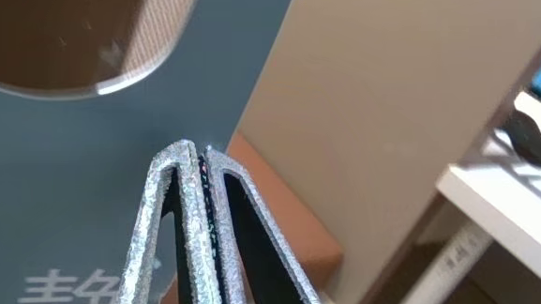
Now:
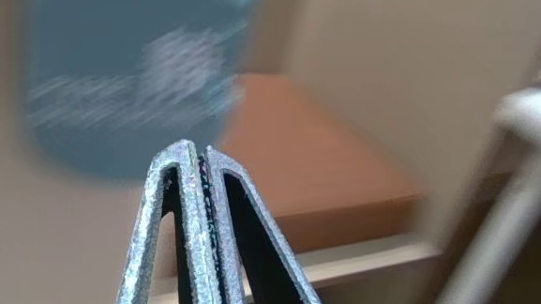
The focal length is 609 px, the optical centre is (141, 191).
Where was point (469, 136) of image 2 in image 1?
[398, 203]
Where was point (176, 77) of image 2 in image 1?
out of view
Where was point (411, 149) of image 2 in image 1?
[337, 205]
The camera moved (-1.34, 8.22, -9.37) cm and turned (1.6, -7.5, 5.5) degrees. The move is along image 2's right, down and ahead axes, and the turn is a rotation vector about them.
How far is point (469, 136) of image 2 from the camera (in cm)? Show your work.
In image 1: (398, 203)
Lens distortion: small
With the camera's turn undone = (398, 203) rotated by (-1.6, 7.5, -5.5) degrees = (499, 191)
Disparity in y = 191 - 136 = 55 px
Pixels from centre = 191 - 191 = 0 px
Depth = (focal length * move down - pixels from centre * move ahead) / disparity = (609 * 8.22 - 0 * (-9.37)) / 55 = (5005.98 - 0) / 55 = 5005.98 / 55 = 91.0 cm
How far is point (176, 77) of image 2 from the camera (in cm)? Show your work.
In image 1: out of view, so can't triangulate
Depth by eye: about 24.4 cm
